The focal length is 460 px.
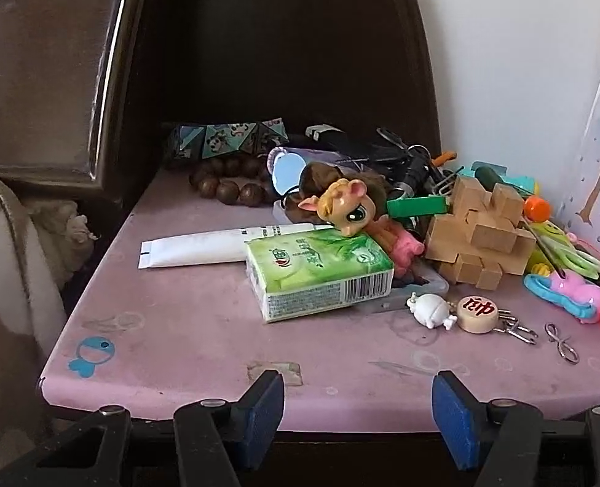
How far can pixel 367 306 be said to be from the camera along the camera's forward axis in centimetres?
25.9

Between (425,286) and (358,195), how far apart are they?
76 millimetres

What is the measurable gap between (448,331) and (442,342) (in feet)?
0.039

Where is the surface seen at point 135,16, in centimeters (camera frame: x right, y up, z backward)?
(-12.6, 16.8, -30.0)

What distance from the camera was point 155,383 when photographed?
0.188m

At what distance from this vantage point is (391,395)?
203mm

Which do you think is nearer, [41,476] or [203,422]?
[41,476]

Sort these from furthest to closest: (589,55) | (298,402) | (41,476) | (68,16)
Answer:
(589,55) → (68,16) → (298,402) → (41,476)

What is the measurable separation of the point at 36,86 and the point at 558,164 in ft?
2.021

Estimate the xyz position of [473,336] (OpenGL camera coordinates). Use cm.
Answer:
(10.0, -5.4, -25.2)

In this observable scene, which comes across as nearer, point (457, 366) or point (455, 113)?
point (457, 366)

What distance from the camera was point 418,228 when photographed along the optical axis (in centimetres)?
30.4

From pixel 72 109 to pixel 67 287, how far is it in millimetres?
128

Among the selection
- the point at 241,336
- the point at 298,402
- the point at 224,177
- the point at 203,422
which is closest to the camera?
the point at 203,422

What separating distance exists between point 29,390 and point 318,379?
0.187 metres

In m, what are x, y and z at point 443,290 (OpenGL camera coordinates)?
(0.091, -0.029, -0.285)

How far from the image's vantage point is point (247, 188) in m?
0.372

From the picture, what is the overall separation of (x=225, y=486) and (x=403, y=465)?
0.183 metres

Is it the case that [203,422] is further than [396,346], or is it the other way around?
[396,346]

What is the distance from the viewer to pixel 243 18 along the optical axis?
0.437 metres

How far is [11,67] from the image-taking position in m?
0.292

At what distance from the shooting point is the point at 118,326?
0.218 metres

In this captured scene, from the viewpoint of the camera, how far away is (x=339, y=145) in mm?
444
